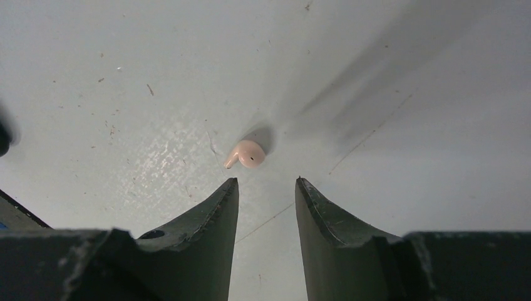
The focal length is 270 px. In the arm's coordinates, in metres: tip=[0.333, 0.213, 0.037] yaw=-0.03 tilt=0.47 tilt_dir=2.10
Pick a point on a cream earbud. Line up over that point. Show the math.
Cream earbud: pixel (248, 153)
Spot straight below the gripper: (277, 160)
Error right in the picture ≈ -0.019 m
Error up in the picture ≈ 0.003 m
Picture right, in the arm's axes = (cos(yaw), sin(yaw)) = (cos(-0.03), sin(-0.03)) = (1.000, -0.030)
Picture up, in the arm's axes = (-sin(yaw), cos(yaw)) = (0.030, 1.000)
Move = error right × picture right + error up × picture up = -0.019 × (1.000, -0.030) + 0.003 × (0.030, 1.000) = (-0.019, 0.004) m
Target = tip + move = (0.333, 0.213) + (-0.019, 0.004) = (0.314, 0.217) m
Length of the move = √((-0.019)² + 0.004²) = 0.019 m
Lined up to begin with (within 0.02 m)? 0.019 < 0.02, so yes
